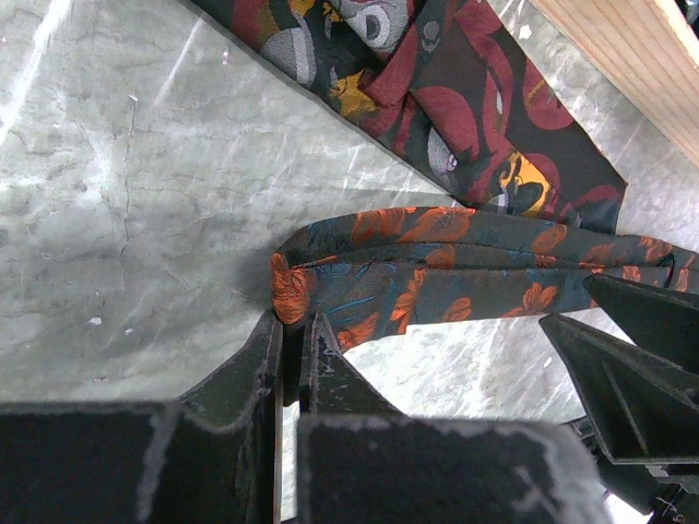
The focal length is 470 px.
Prompt: 43 cm — is the spot at (x=426, y=109) closer than that to the camera? Answer yes or no.
Response: yes

Prompt: Does the spot at (x=31, y=341) or the spot at (x=592, y=49) sit farther from the camera?
Response: the spot at (x=592, y=49)

Prompt: Out of the spot at (x=648, y=224) and the spot at (x=548, y=67), which is closer in?
Response: the spot at (x=548, y=67)

Prompt: In this picture, how far from the camera is the spot at (x=585, y=117) (centimetres)?
Response: 26.9 cm

Prompt: What is the depth value of the spot at (x=546, y=259) (centimetres)?
Response: 27.8 cm

Prompt: Estimate, in the real 3D scene, the distance from the spot at (x=426, y=109) to the spot at (x=548, y=67). Give it in centimetres.
Response: 9.5 cm

